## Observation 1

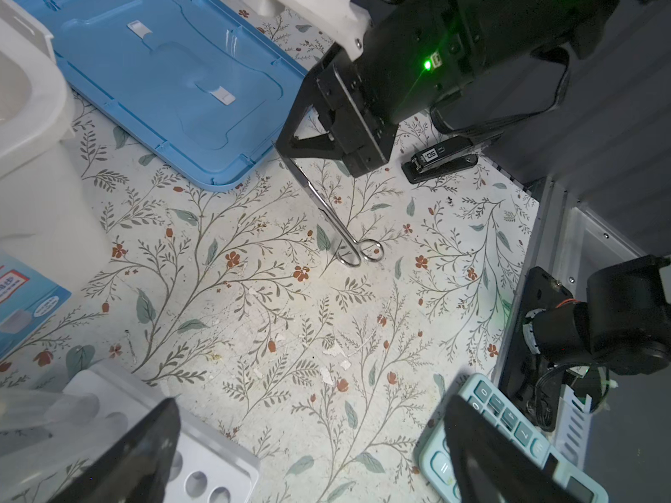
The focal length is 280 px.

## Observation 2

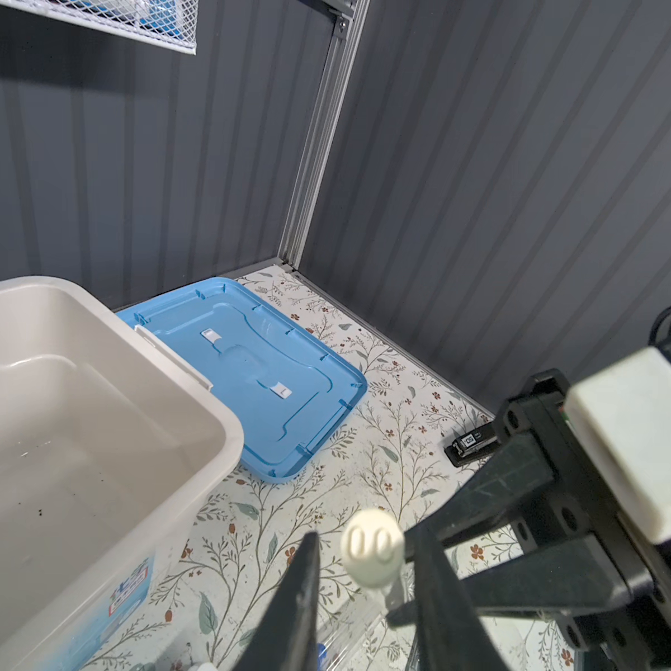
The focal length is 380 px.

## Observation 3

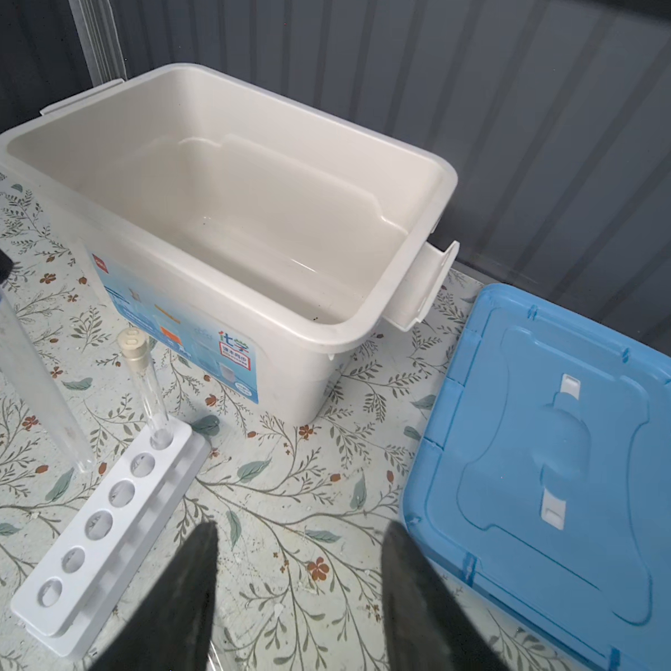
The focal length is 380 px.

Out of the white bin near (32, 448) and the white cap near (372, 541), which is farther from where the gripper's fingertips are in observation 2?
The white bin.
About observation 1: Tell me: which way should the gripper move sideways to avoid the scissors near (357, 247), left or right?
Left.
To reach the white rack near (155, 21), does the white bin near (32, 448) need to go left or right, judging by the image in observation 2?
Right.
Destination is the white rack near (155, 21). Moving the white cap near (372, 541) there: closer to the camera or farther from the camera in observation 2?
Farther.
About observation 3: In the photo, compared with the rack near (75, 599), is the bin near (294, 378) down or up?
Up.
